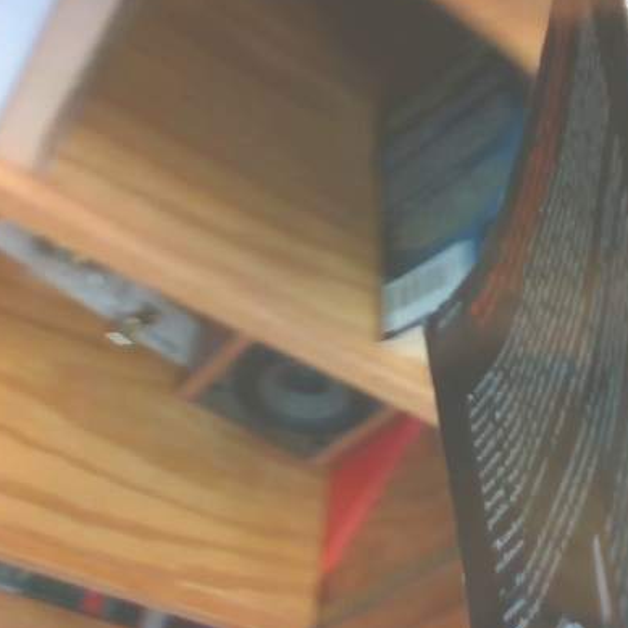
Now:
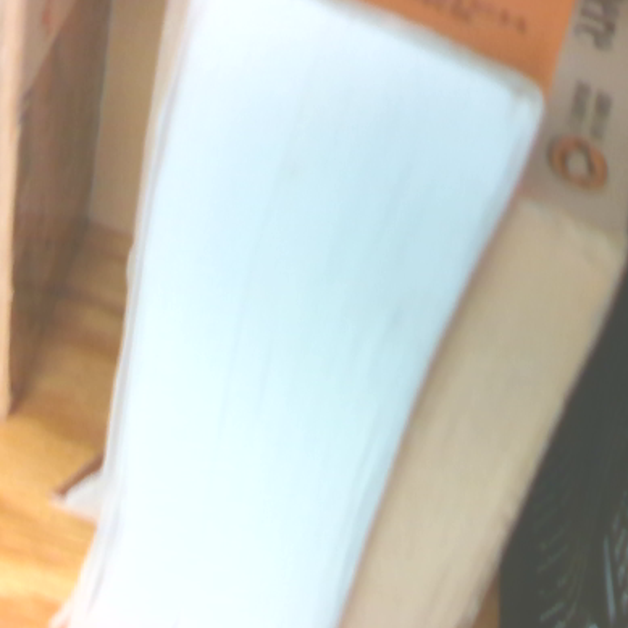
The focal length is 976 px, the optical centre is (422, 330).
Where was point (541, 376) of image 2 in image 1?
out of view
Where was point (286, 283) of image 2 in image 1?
out of view
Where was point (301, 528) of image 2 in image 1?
[8, 31]
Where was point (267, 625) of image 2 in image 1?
out of view
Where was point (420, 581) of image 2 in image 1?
[54, 70]
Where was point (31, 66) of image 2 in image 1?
out of view
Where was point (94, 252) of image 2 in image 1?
out of view
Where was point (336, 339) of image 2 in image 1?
out of view
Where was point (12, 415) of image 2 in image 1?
out of view
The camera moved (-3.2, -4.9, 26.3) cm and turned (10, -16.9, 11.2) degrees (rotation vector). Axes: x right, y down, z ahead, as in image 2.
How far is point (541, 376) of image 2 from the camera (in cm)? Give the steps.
In image 1: out of view, so can't triangulate
Depth ≈ 11.4 cm
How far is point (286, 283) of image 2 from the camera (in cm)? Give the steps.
In image 1: out of view, so can't triangulate
Depth ≈ 10.5 cm
